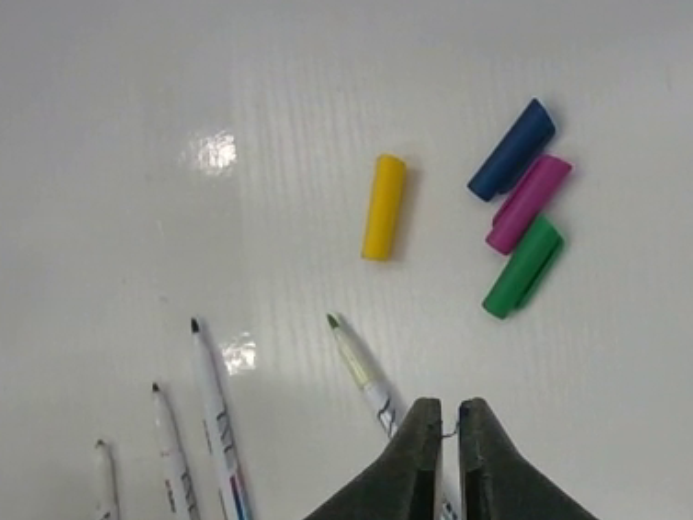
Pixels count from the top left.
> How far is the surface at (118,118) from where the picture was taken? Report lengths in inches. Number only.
14.2
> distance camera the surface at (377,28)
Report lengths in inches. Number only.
12.1
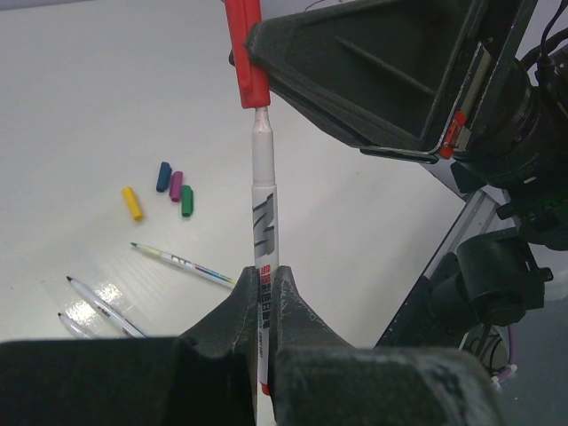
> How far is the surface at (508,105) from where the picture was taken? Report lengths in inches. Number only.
6.7
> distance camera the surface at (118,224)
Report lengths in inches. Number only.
15.0
